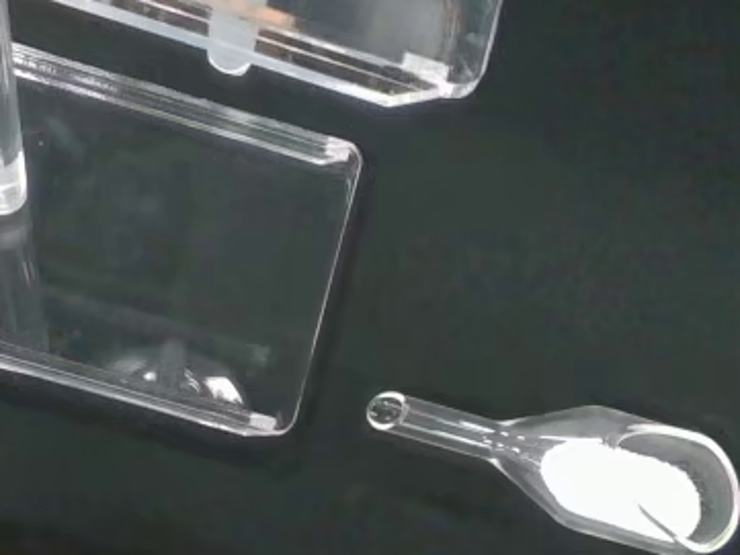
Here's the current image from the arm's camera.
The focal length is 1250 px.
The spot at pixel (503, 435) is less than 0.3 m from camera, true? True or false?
False.

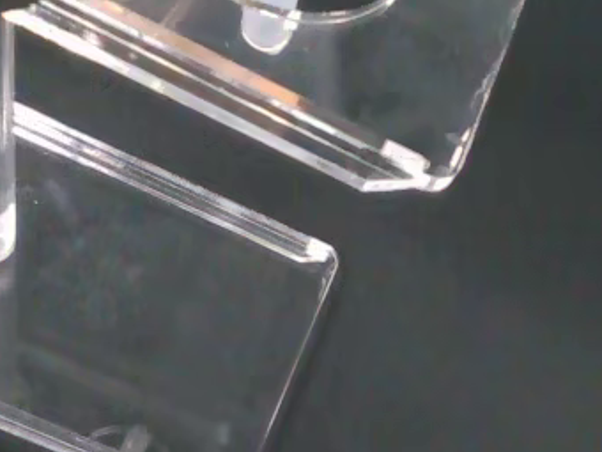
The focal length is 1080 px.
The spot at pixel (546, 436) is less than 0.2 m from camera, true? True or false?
False.

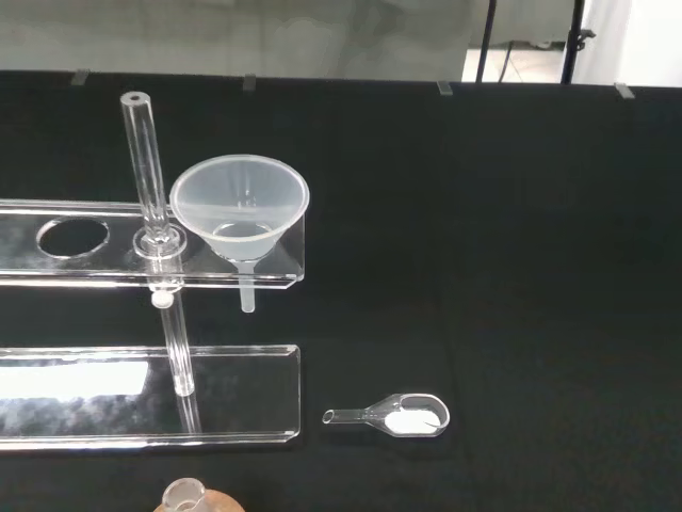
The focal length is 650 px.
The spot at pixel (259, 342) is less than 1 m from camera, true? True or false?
True.

